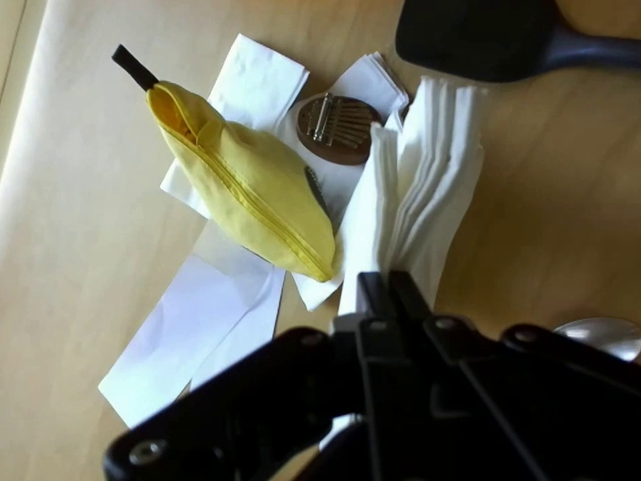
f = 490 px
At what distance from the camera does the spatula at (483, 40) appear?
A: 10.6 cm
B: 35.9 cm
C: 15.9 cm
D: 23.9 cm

B: 35.9 cm

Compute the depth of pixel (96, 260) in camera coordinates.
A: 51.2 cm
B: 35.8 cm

A: 51.2 cm

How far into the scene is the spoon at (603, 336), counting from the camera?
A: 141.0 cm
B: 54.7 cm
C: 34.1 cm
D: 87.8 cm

C: 34.1 cm

